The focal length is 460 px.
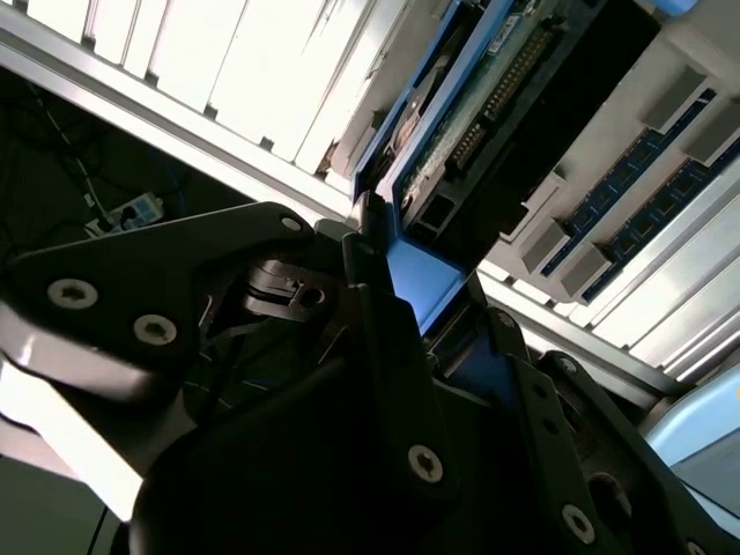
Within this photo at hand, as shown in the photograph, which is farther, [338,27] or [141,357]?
[338,27]

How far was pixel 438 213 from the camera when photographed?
12.4 centimetres

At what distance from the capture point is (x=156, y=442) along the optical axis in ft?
0.209

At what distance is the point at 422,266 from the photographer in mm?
126

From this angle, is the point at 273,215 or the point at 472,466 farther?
the point at 273,215

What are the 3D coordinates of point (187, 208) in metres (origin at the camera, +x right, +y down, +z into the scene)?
(-0.486, -0.179, 1.227)

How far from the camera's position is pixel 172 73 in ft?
0.921

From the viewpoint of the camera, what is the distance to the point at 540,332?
14.51 inches

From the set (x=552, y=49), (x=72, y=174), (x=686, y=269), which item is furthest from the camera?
(x=72, y=174)

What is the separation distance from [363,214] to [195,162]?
204 millimetres

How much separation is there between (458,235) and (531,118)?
1.35 inches

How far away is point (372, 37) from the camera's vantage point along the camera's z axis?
0.266 m

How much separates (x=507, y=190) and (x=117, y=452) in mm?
102

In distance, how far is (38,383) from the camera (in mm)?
63

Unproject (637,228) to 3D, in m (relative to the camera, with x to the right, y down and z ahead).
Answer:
(0.175, -0.031, 0.296)

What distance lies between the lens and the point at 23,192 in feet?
3.985

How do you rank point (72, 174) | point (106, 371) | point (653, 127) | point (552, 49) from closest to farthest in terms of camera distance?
point (106, 371) < point (552, 49) < point (653, 127) < point (72, 174)

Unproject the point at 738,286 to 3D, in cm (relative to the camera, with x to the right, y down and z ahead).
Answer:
(27.5, 0.8, 33.6)

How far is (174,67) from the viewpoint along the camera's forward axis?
27.9cm

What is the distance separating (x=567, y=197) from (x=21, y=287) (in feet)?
0.992

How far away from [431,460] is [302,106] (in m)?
0.264

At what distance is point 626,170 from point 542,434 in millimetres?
249

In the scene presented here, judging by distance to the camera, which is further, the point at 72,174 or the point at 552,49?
the point at 72,174
